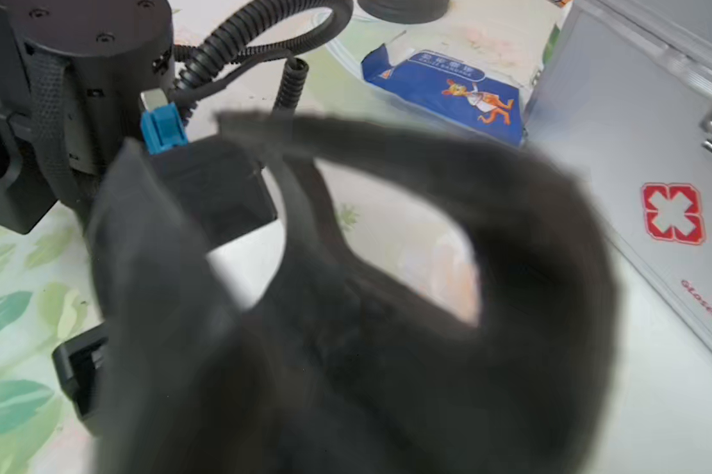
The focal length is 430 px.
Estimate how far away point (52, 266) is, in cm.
28.0
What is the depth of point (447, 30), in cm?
49.4
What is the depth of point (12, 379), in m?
0.23
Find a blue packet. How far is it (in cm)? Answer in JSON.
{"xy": [450, 88], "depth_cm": 36.4}
